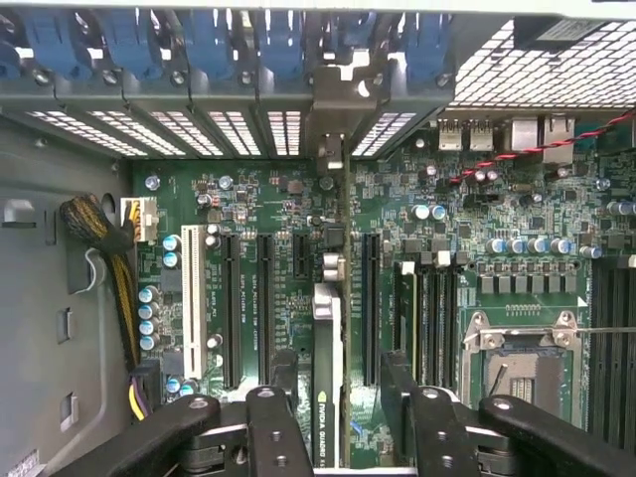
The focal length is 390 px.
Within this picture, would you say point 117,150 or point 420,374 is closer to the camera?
point 117,150

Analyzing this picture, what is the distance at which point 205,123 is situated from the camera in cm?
14.8

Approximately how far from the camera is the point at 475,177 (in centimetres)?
22.3

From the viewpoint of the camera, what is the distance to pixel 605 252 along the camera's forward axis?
0.241 meters

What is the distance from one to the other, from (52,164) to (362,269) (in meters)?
0.161

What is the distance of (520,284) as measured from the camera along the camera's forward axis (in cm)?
23.2

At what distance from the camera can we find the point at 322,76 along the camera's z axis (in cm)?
11.8

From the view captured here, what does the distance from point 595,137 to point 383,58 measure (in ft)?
0.617

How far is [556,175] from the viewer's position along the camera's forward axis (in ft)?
0.742

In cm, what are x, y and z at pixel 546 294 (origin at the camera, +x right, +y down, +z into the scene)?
(14.1, 3.2, 23.9)

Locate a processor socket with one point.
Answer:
(522, 363)

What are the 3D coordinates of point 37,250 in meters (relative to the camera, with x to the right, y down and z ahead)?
(-0.110, 0.003, 0.152)

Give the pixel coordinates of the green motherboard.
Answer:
(249, 198)

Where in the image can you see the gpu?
(328, 388)

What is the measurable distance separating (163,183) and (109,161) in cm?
3.0

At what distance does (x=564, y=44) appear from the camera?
4.08 inches

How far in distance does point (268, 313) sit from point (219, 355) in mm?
38

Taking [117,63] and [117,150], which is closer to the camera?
[117,63]

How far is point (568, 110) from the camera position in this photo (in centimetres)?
19.8

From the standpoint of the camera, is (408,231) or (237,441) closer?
(237,441)
